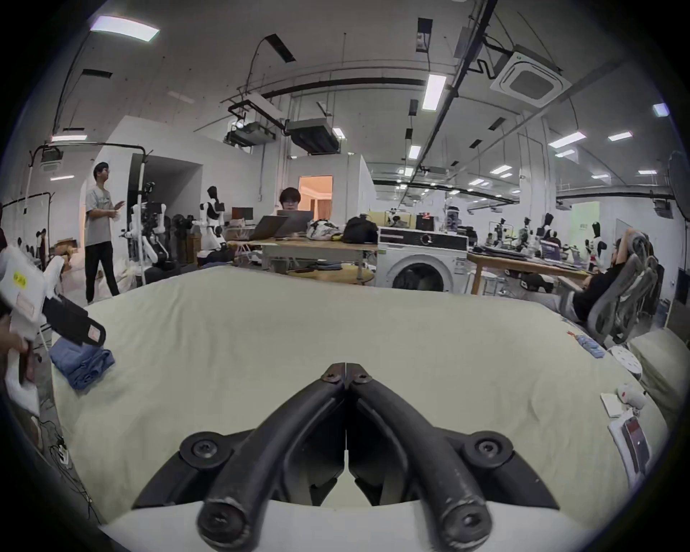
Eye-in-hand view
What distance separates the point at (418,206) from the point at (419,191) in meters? 0.7 m
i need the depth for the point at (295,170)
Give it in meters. 5.8 m
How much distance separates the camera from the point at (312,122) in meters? 4.1 m
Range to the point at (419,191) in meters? 7.3 m
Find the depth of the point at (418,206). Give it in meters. 7.4 m
